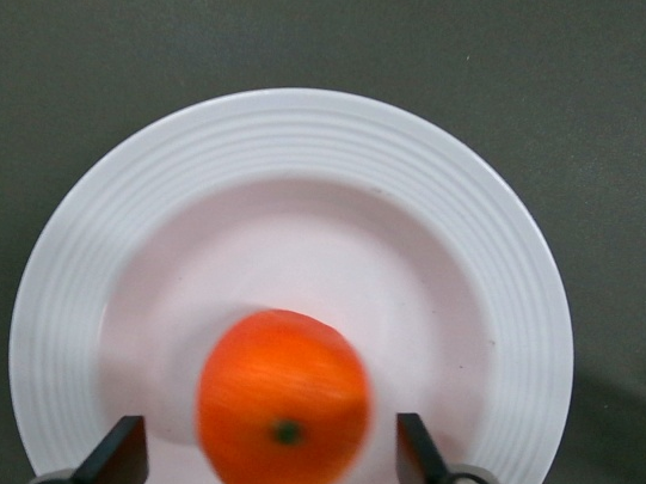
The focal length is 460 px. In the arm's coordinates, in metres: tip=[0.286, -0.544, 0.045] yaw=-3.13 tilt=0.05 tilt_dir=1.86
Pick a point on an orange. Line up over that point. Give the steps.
Orange: at (283, 403)
Spot straight below the gripper: (273, 447)
Offset right in the picture ≈ 0.005 m
Offset up in the picture ≈ 0.022 m
Picture right, in the arm's axes = (cos(yaw), sin(yaw)) = (cos(-3.13), sin(-3.13)) = (-1.000, -0.012)
Picture up, in the arm's axes = (-sin(yaw), cos(yaw)) = (0.012, -1.000)
Move = offset right · picture right + offset up · picture up = 0.005 · (-1.000, -0.012) + 0.022 · (0.012, -1.000) = (-0.005, -0.022) m
Goal = tip + move = (0.286, -0.544) + (-0.005, -0.022) = (0.281, -0.566) m
Length of the move = √((-0.005)² + (-0.022)²) = 0.023 m
Lined up before moving (within 0.02 m)? 0.023 ≥ 0.02, so no
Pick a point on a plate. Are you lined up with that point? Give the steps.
Plate: at (108, 256)
Spot straight below the gripper: (273, 447)
Offset right in the picture ≈ -0.065 m
Offset up in the picture ≈ 0.067 m
Picture right, in the arm's axes = (cos(yaw), sin(yaw)) = (cos(-3.13), sin(-3.13)) = (-1.000, -0.012)
Picture up, in the arm's axes = (-sin(yaw), cos(yaw)) = (0.012, -1.000)
Move = offset right · picture right + offset up · picture up = -0.065 · (-1.000, -0.012) + 0.067 · (0.012, -1.000) = (0.066, -0.066) m
Goal = tip + move = (0.286, -0.544) + (0.066, -0.066) = (0.352, -0.610) m
Length of the move = √(0.066² + (-0.066)²) = 0.093 m
Lined up (within 0.02 m)? 0.093 ≥ 0.02, so no
